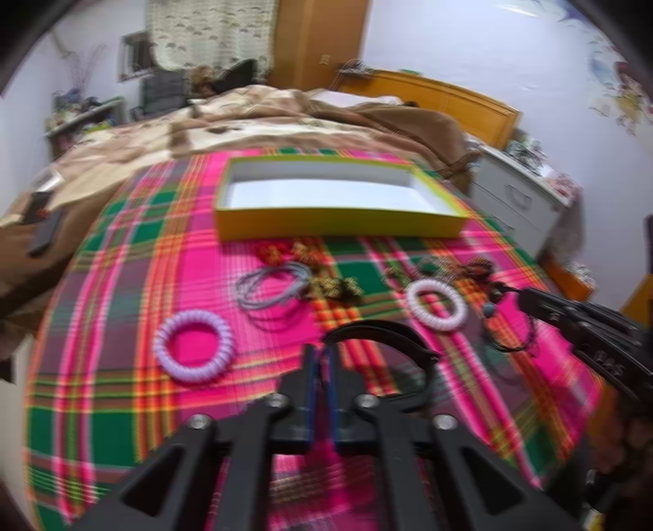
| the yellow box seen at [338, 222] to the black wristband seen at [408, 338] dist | 0.13 meters |
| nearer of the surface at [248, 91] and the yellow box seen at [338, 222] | The yellow box seen at [338, 222] |
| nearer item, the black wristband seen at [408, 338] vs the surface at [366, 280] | The black wristband seen at [408, 338] |
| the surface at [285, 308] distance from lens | 0.17 meters |
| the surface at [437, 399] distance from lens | 0.14 meters |
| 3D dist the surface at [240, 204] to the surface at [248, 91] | 1.35 meters |
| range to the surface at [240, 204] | 0.26 meters |
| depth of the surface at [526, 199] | 0.64 meters |
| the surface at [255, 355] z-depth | 0.15 meters |
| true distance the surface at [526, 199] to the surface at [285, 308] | 0.95 meters |
